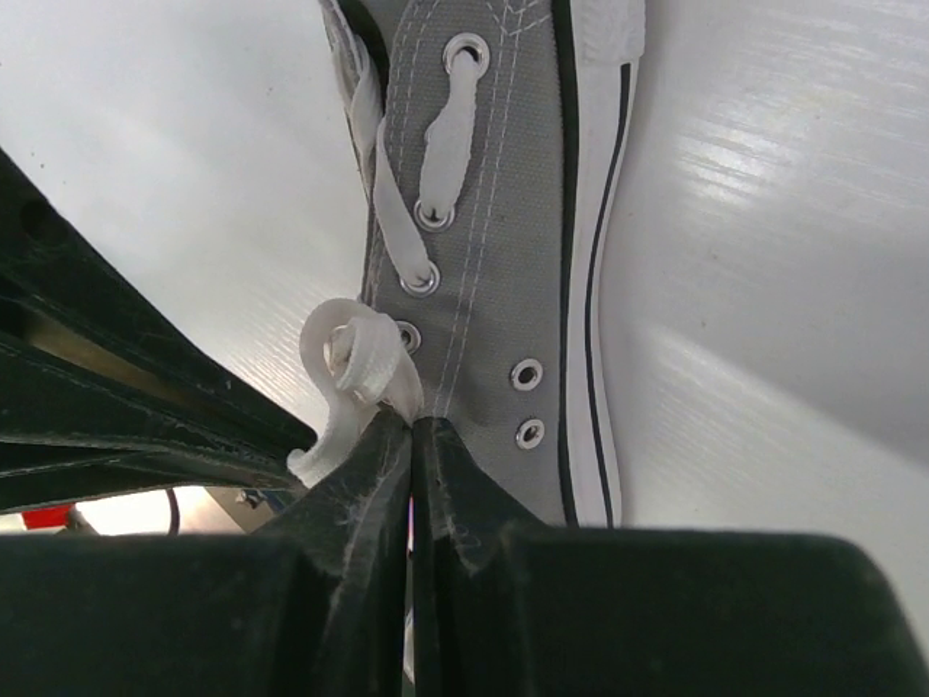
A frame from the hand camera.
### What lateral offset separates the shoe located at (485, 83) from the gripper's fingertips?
Around 1.5 cm to the right.

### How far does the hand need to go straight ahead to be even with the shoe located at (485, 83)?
4.4 cm forward.

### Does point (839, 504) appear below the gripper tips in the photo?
Yes.

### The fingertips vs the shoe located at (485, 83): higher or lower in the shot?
In the shot, the fingertips appear lower than the shoe located at (485, 83).

